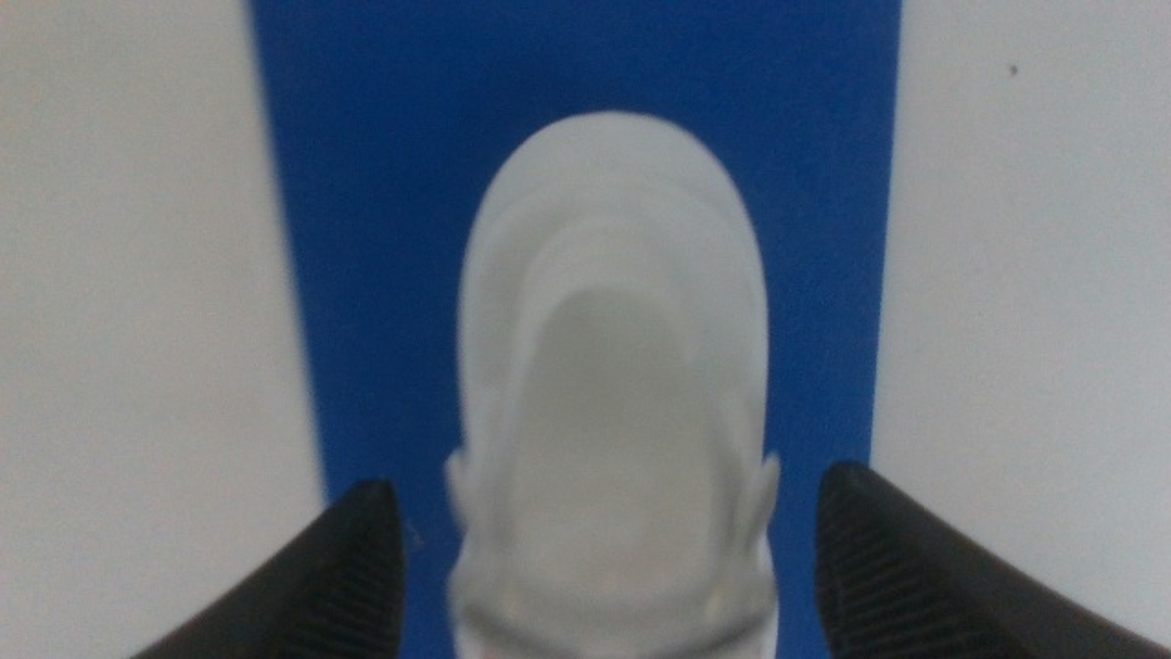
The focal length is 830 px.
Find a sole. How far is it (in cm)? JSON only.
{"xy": [613, 412], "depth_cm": 16.3}
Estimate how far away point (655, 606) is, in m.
0.175
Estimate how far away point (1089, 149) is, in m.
0.148
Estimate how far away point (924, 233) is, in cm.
15.5
